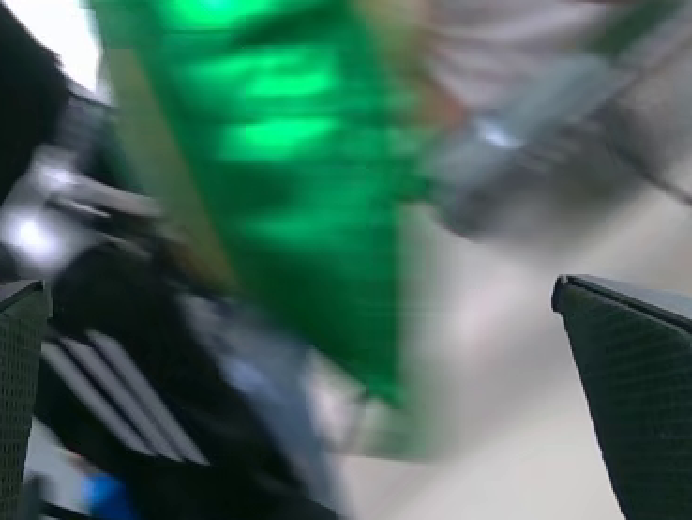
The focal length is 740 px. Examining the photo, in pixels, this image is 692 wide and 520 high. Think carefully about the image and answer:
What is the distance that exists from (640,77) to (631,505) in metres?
0.446

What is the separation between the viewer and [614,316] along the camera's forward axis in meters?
0.094

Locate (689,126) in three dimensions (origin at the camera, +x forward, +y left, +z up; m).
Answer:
(0.493, -0.212, 0.083)

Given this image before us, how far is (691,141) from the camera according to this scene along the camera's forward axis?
48.2cm

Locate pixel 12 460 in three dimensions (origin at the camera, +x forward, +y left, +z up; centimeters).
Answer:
(8.0, 3.8, -2.3)

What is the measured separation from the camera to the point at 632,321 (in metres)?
0.090

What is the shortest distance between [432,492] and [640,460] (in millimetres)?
302

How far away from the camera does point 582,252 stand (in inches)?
18.12

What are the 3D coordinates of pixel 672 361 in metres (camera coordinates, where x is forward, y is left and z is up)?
(0.082, -0.034, -0.011)

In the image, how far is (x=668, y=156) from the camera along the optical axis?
0.483 metres

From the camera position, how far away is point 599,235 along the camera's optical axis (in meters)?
0.465

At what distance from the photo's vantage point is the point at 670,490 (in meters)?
0.083

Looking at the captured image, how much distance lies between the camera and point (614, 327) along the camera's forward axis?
94mm

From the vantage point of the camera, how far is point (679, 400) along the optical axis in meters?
0.081
